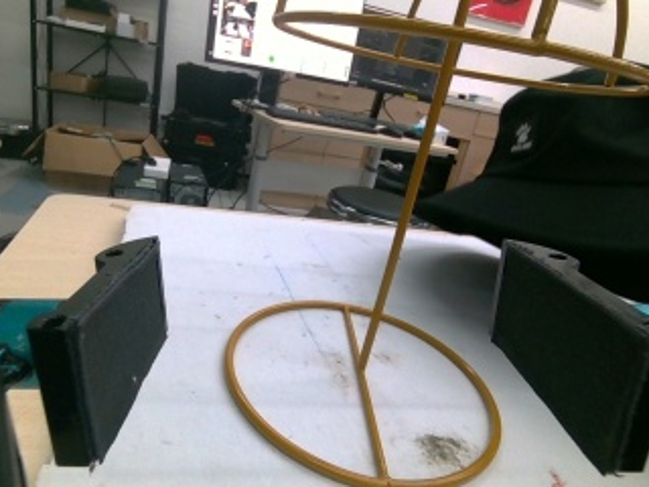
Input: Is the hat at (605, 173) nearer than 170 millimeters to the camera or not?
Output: Nope.
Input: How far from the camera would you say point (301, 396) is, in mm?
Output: Around 238 millimeters.
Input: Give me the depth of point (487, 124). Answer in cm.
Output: The camera is 303.9 centimeters from point (487, 124).
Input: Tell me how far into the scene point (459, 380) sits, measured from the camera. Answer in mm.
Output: About 287 millimeters.
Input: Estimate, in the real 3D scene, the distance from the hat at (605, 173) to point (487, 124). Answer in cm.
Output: About 292.1 centimeters apart.
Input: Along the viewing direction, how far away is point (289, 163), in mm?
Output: Its depth is about 2059 millimeters.
